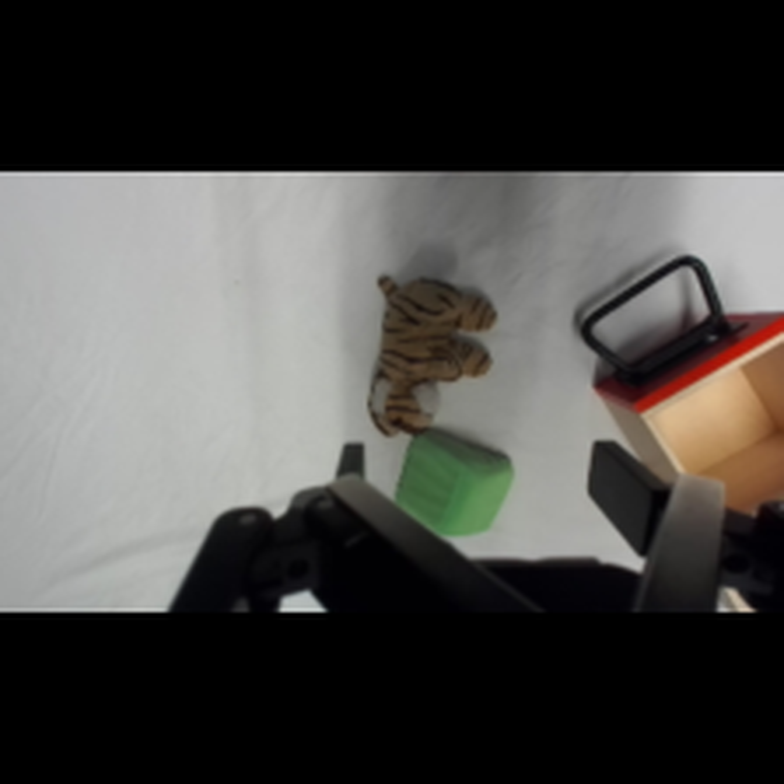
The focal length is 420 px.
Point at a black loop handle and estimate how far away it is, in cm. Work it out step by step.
Pixel: (715, 323)
Edges: (634, 283), (676, 356)
Size in pixels = sqrt((676 - 634)**2 + (356 - 283)**2) = 84 px
Physical size ~ 6.8 cm
Depth = focal length * physical size / size in pixels = 420 * 6.8 / 84 = 34.0 cm
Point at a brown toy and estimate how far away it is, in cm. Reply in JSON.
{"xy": [421, 320], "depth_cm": 31.7}
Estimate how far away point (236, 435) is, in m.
0.419
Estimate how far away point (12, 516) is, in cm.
45.4
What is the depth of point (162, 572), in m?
0.465
